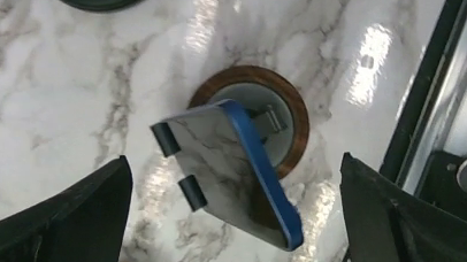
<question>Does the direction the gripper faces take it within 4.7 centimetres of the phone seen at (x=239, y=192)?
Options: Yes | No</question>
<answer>No</answer>
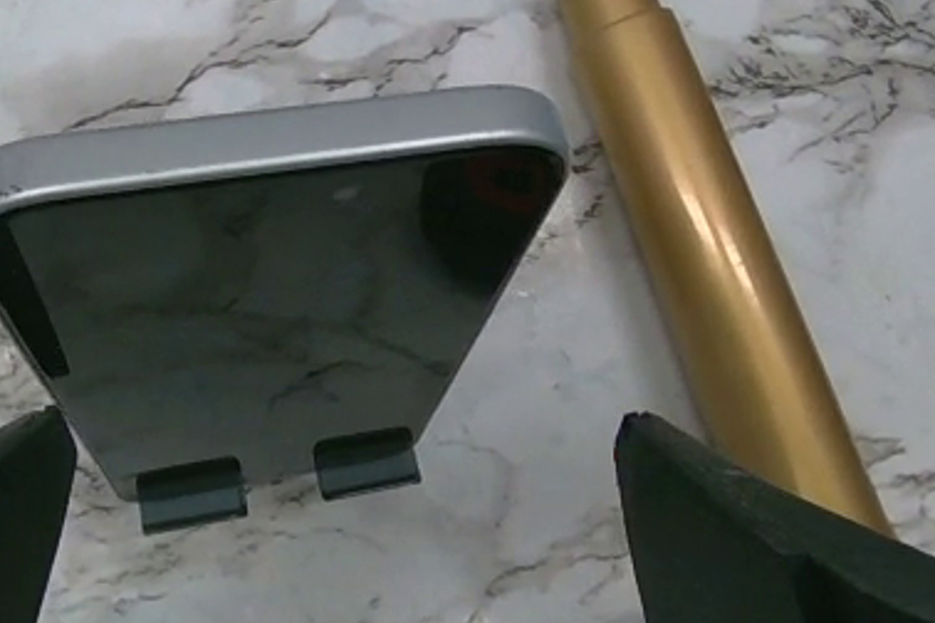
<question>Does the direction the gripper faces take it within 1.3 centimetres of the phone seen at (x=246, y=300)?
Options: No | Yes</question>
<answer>No</answer>
